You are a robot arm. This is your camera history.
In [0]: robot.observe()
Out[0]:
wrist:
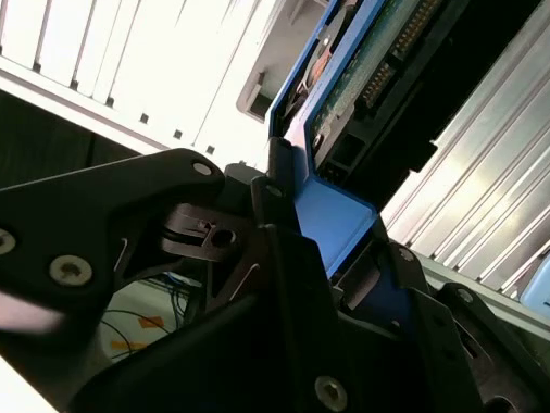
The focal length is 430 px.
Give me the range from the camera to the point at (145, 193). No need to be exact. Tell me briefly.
Looks like 0.09 m.
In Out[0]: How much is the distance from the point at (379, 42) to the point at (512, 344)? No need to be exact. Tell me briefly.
0.09 m or so.
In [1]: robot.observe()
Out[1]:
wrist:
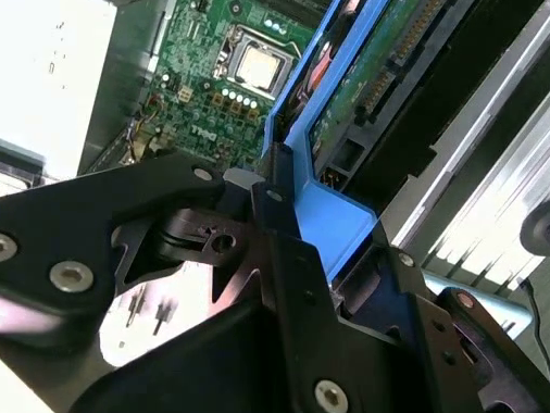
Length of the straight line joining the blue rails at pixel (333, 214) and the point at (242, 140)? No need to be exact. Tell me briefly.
0.32 m or so.
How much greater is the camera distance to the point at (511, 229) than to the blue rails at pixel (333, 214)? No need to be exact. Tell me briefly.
Approximately 0.39 m.
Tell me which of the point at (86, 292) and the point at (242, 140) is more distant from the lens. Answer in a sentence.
That would be the point at (242, 140).
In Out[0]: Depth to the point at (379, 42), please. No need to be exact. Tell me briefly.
0.13 m, roughly.
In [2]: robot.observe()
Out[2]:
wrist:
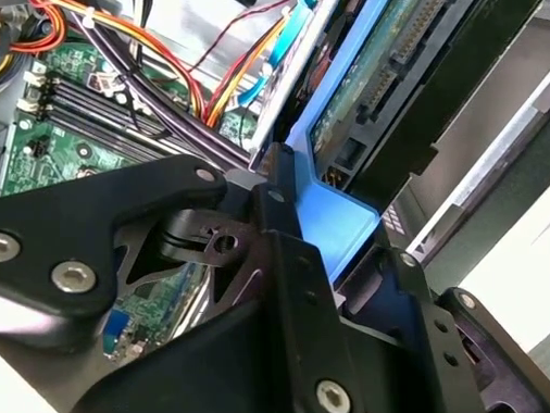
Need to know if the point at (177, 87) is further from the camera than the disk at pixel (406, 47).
yes
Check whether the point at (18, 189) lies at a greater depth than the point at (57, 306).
yes
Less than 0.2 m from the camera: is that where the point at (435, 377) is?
yes
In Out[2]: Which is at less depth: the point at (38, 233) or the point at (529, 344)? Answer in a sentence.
The point at (38, 233) is in front.
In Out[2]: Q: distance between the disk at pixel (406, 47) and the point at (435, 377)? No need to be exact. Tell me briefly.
Straight line: 0.10 m.
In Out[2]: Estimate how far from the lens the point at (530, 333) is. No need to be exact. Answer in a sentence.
The depth is 0.43 m.
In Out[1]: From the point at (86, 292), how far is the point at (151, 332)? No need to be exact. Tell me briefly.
0.58 m or so.
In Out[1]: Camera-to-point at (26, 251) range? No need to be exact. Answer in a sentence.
It's roughly 0.07 m from the lens.
